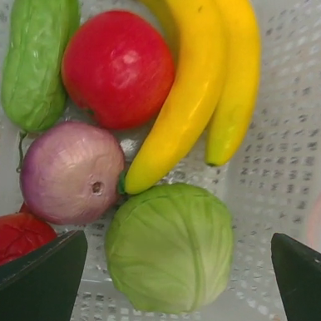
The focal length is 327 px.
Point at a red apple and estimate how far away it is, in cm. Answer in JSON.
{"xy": [118, 69], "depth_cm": 20.5}
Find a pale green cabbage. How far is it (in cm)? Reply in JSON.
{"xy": [169, 245], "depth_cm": 21.2}
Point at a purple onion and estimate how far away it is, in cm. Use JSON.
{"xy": [71, 173], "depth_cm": 21.3}
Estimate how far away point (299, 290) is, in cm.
11.4
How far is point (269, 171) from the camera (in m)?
0.262
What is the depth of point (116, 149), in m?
0.234
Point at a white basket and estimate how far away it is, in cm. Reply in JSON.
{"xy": [294, 123], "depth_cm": 24.4}
